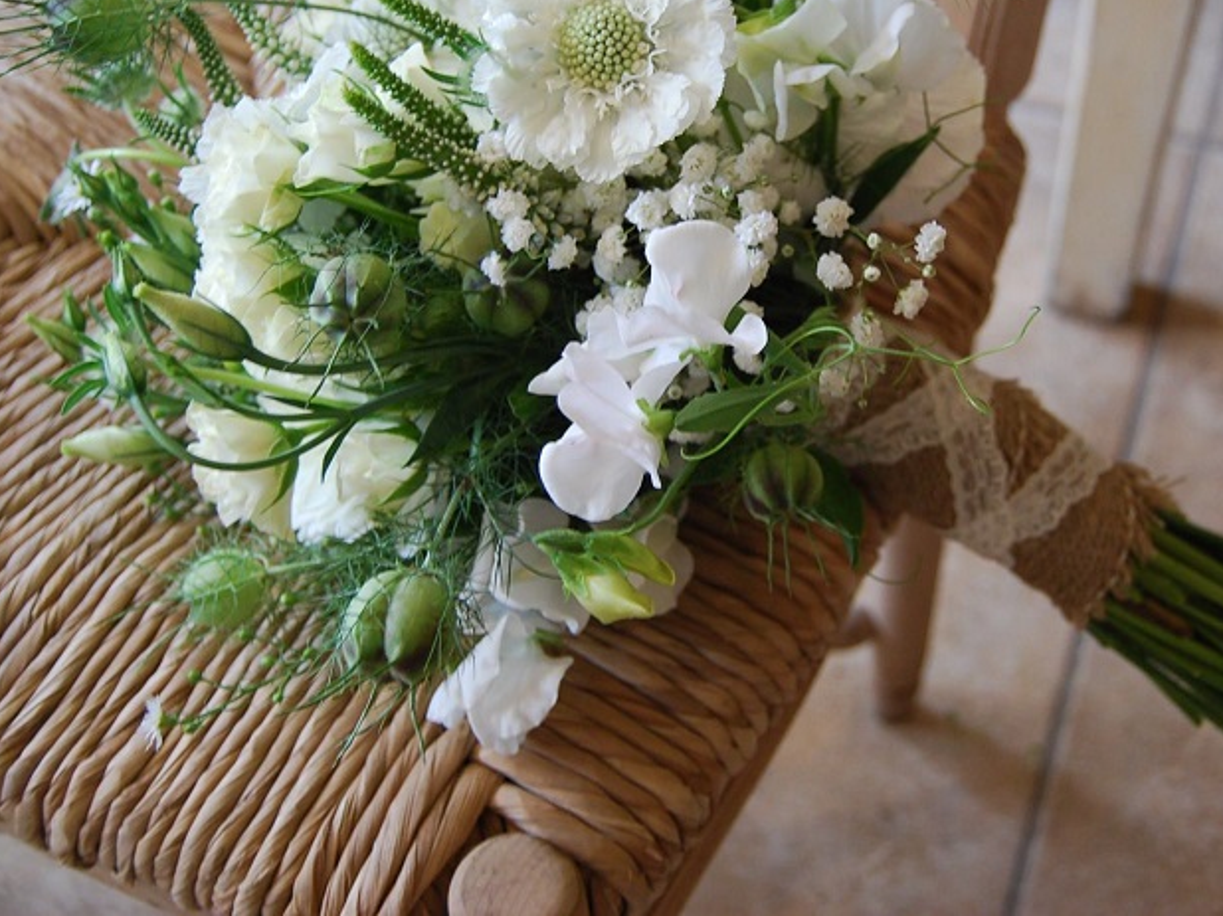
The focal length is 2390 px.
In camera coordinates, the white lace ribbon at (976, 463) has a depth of 0.584 m.
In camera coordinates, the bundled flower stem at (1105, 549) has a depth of 0.601 m.
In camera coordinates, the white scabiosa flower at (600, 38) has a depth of 0.486 m.
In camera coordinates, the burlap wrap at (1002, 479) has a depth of 0.589 m.
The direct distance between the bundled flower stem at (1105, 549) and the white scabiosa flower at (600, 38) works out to 0.201 m.
